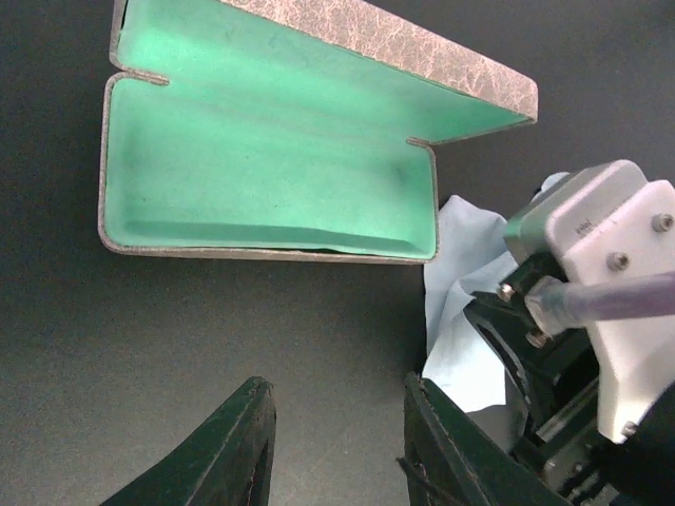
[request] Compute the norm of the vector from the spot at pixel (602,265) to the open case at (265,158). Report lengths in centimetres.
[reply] around 14.1 cm
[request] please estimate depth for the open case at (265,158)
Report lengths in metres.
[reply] around 0.192 m
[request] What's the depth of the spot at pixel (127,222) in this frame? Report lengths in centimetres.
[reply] around 15.6 cm
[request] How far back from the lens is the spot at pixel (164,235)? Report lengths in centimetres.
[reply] around 16.1 cm
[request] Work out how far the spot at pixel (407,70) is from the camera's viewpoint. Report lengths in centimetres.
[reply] around 13.7 cm
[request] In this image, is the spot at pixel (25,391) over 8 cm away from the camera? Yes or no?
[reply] yes
